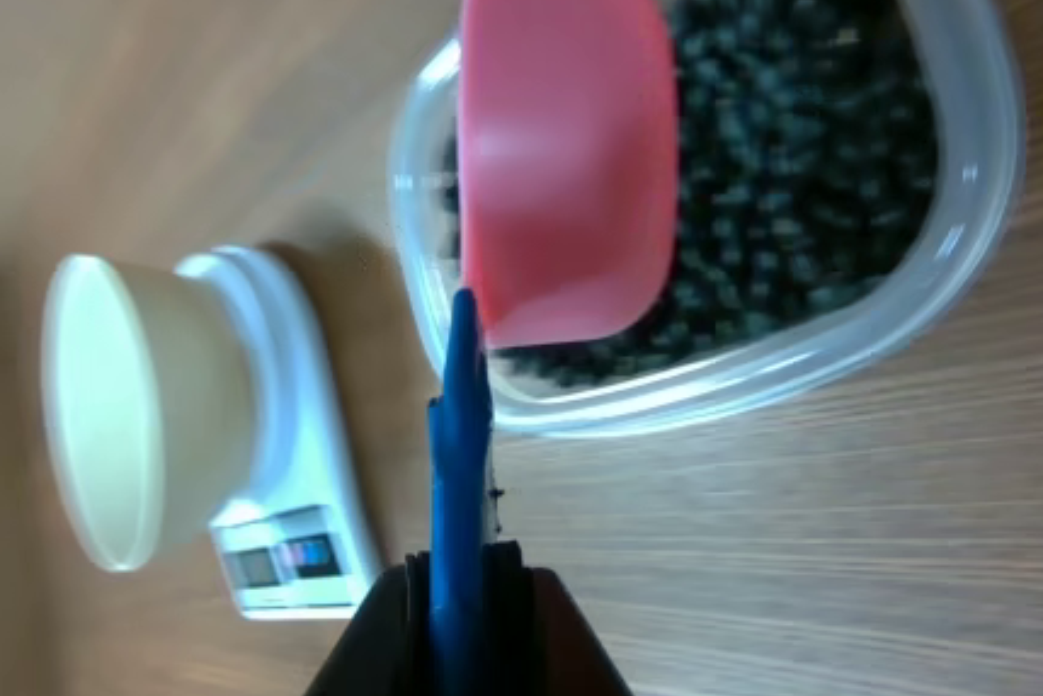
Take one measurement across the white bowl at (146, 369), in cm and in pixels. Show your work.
Actual span ≈ 14.0 cm
Edges: (149, 270), (149, 558)
Apparent span = 558 - 270 = 288 px
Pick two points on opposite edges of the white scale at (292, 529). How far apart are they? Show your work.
Actual span ≈ 21.2 cm
Edges: (218, 248), (313, 616)
Apparent span = √((313 - 218)² + (616 - 248)²) = 380 px
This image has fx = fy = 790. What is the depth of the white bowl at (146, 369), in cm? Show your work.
Distance from the camera = focal length · actual span / apparent span = 790 · 14.0 / 288 = 38.4 cm
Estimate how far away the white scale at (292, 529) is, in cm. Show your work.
Distance from the camera = focal length · actual span / apparent span = 790 · 21.2 / 380 = 44.1 cm
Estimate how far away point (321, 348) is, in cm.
42.2
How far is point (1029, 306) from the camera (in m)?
0.188
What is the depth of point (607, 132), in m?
0.127
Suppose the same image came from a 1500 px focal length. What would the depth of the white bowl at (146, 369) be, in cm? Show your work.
Distance from the camera = focal length · actual span / apparent span = 1500 · 14.0 / 288 = 72.9 cm
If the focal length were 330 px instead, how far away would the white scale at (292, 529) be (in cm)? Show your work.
Distance from the camera = focal length · actual span / apparent span = 330 · 21.2 / 380 = 18.4 cm
